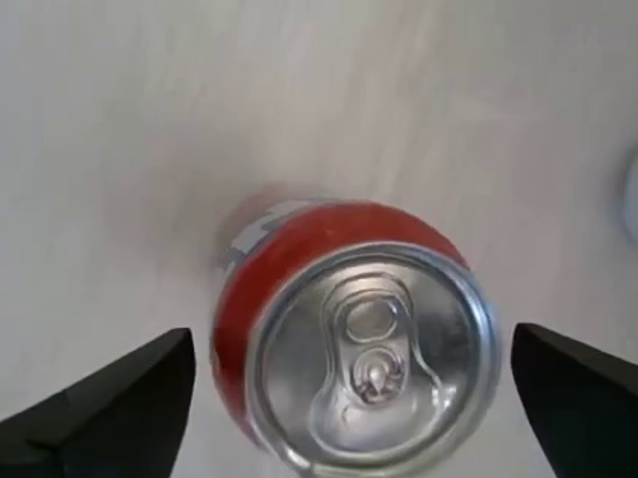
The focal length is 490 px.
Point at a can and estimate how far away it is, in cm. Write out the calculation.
Location: (356, 342)
Edge pixels: (212, 334), (498, 350)
Size in the image = √((498 - 212)² + (350 - 334)²) = 286 px
True size ≈ 6.3 cm
Distance from the camera = focal length × true size / size in the image = 490 × 6.3 / 286 = 10.8 cm
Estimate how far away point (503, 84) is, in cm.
21.8
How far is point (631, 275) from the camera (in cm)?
25.0
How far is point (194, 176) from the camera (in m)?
0.20
